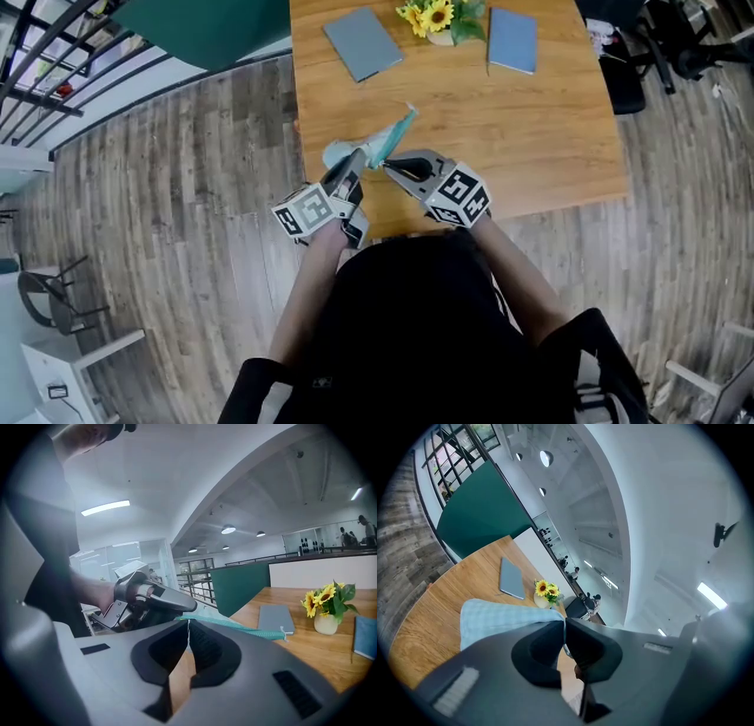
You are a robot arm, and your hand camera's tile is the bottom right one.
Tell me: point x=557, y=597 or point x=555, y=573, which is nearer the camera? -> point x=557, y=597
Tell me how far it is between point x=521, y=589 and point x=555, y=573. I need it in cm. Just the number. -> 59.0
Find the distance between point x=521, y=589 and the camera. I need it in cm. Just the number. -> 44.1
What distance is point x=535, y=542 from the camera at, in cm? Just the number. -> 77.3
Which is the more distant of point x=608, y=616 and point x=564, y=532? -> point x=564, y=532
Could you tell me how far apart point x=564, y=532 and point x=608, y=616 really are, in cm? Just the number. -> 563.2
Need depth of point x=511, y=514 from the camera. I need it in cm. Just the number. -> 59.5
